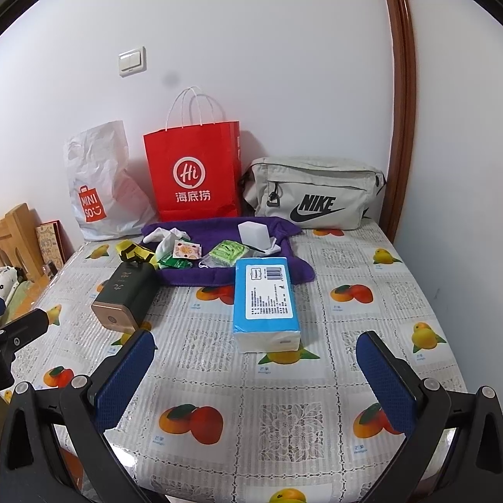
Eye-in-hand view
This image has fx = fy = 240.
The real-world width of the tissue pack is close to nine centimetres.
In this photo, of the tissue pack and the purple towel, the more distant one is the purple towel.
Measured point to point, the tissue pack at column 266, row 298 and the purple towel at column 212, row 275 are fourteen centimetres apart.
